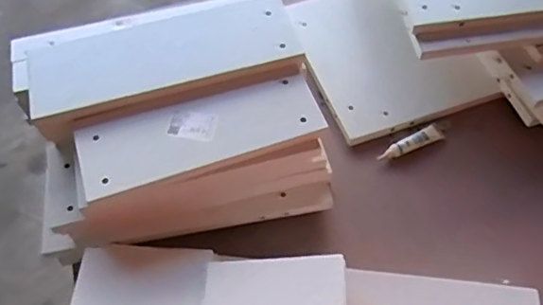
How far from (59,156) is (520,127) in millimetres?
677

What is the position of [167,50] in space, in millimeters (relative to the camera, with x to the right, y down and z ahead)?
(-140, -138, 736)

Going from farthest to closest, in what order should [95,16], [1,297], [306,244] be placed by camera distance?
[95,16] → [1,297] → [306,244]

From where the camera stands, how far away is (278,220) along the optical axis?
0.752m

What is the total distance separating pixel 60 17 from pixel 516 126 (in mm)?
1914

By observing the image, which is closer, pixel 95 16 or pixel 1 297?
pixel 1 297

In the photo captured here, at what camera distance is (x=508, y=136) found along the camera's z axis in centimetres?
83.8

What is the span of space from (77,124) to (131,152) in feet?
0.267

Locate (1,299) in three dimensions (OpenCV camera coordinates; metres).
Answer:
(-0.785, 0.428, 1.582)

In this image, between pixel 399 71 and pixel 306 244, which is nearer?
pixel 306 244

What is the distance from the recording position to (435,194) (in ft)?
2.651

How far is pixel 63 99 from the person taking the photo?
2.313 ft

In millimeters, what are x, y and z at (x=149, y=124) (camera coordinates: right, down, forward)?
(-151, -35, 676)

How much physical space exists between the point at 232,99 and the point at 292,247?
0.746 ft

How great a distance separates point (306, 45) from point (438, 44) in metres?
0.267

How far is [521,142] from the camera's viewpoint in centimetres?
83.5

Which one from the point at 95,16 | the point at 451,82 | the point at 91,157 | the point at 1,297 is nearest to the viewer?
the point at 91,157

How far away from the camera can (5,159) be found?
1861 mm

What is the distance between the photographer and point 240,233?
2.466 ft

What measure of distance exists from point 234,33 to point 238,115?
12.3 centimetres

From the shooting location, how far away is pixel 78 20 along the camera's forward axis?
2.198 m

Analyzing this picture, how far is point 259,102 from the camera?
2.282 ft

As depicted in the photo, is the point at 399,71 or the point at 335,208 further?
the point at 399,71
